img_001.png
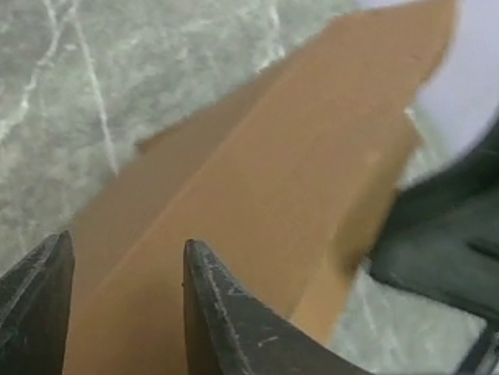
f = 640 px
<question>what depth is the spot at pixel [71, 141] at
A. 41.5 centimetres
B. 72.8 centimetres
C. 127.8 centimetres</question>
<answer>A</answer>
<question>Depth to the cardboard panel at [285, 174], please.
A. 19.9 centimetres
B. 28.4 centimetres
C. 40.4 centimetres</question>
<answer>A</answer>
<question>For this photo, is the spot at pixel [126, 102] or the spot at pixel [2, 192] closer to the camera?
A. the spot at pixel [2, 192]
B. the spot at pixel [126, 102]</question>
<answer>A</answer>
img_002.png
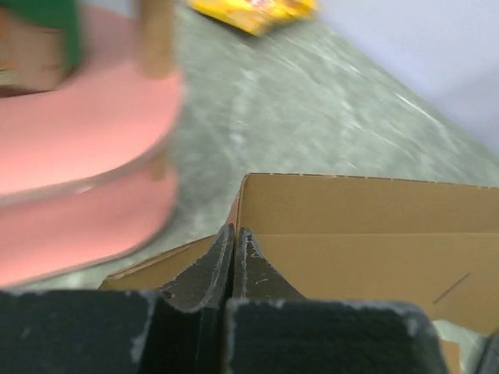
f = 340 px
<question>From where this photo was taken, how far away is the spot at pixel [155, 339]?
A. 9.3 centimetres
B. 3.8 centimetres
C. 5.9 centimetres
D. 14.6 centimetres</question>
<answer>B</answer>
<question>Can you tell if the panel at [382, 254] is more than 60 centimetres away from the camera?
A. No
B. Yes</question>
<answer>A</answer>
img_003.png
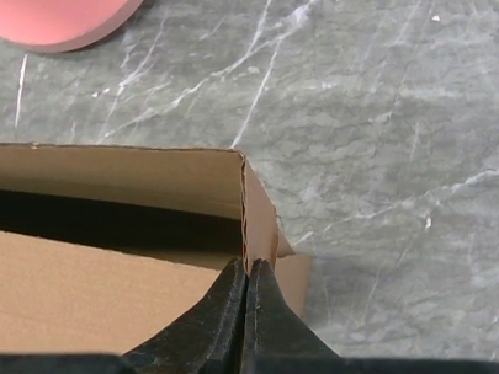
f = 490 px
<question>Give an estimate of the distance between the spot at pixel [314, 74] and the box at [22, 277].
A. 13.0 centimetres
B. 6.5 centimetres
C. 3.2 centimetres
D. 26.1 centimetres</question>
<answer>D</answer>
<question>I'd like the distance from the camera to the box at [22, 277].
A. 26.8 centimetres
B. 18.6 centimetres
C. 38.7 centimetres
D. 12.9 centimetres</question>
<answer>B</answer>
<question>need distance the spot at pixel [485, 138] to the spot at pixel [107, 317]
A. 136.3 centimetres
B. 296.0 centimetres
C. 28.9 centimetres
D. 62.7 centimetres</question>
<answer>C</answer>
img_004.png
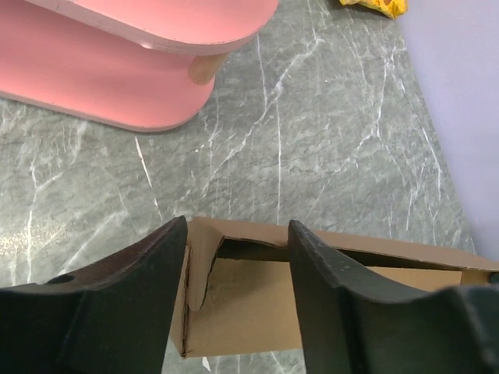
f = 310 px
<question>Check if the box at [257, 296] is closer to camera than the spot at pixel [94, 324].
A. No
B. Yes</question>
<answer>A</answer>
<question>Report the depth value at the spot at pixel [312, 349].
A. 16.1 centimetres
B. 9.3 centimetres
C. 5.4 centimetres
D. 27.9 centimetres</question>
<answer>B</answer>
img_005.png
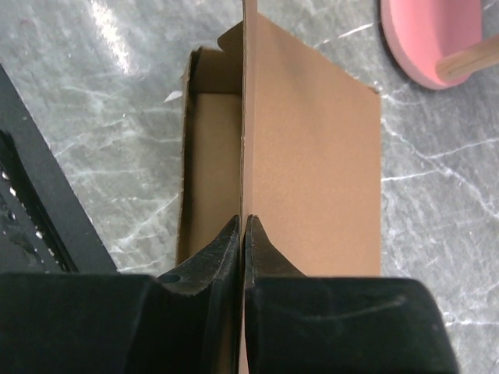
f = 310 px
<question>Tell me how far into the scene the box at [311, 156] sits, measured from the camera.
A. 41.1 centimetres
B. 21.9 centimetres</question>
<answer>B</answer>
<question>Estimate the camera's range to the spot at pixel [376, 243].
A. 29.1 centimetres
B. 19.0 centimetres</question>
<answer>A</answer>
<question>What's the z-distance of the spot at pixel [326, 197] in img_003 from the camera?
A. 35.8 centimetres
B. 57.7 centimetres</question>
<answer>A</answer>
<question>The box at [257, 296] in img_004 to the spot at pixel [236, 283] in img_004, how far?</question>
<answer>1.8 centimetres</answer>
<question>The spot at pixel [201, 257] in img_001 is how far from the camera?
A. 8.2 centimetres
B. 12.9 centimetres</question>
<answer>B</answer>
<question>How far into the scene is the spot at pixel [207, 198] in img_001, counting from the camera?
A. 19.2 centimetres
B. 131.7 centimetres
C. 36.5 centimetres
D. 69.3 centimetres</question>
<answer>A</answer>
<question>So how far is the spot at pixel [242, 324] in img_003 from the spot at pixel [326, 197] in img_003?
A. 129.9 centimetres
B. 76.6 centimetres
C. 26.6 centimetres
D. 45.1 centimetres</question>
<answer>C</answer>
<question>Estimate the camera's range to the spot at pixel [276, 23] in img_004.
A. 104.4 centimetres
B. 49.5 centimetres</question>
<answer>B</answer>
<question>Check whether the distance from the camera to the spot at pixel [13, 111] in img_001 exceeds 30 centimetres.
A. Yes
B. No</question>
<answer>A</answer>
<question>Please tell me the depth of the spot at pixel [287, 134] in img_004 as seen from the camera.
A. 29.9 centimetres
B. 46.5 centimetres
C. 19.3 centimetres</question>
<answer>B</answer>
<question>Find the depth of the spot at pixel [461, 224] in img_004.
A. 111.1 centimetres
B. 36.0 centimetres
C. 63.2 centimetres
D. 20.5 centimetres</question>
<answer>C</answer>
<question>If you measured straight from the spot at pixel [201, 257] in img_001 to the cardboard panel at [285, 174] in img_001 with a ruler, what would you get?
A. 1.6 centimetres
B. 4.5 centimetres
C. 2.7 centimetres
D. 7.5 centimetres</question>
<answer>D</answer>
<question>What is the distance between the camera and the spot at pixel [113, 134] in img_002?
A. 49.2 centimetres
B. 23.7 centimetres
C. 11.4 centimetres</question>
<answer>B</answer>
